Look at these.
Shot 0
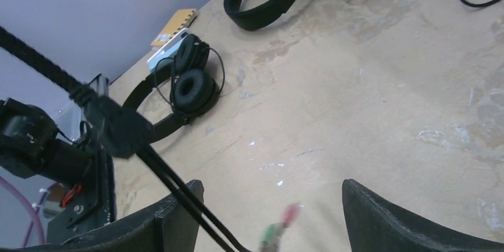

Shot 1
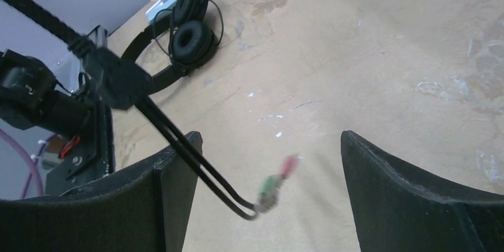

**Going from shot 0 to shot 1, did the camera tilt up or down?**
down

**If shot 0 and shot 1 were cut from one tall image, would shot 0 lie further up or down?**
up

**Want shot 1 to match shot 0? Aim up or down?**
up

